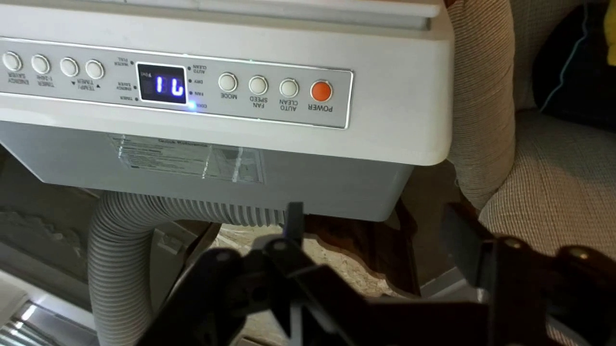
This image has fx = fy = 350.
- How far should the jaws open to grab the digital display near (161, 77)? (Unit: centimetres)
- Close to 4.0 centimeters.
- What is the direct line distance between the ribbed grey hose near (129, 213) and the digital display near (161, 77)? (Unit: centimetres)
- 48.4 centimeters or so.
- Quick one: depth of the orange power button near (321, 89)? (Unit: centimetres)
- Approximately 28.7 centimeters.
- Out of the ribbed grey hose near (129, 213) and the digital display near (161, 77), which is closer in?
- The digital display, it seems.
